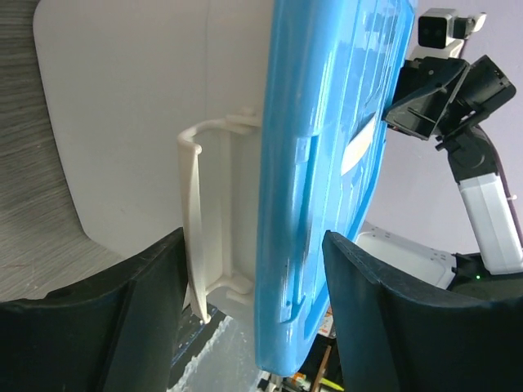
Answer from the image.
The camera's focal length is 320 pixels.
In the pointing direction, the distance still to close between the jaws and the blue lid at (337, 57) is 25 millimetres.
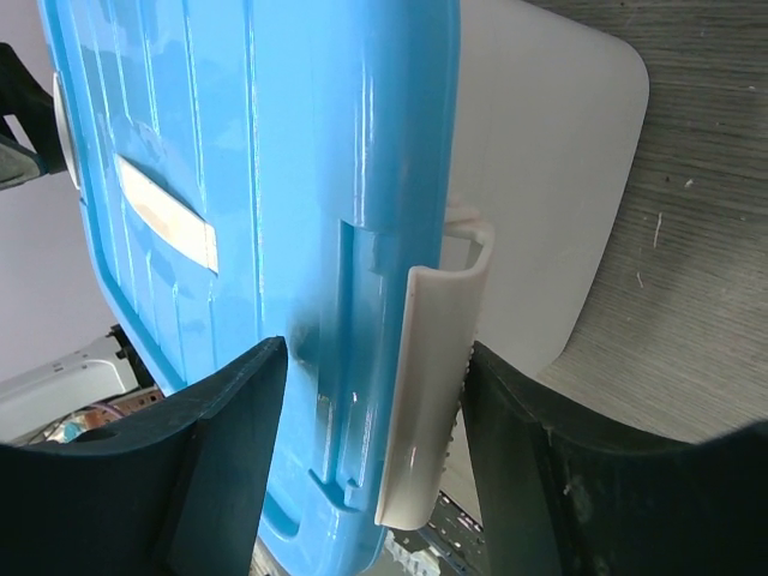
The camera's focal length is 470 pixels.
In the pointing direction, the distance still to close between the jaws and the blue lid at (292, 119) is 23 millimetres.
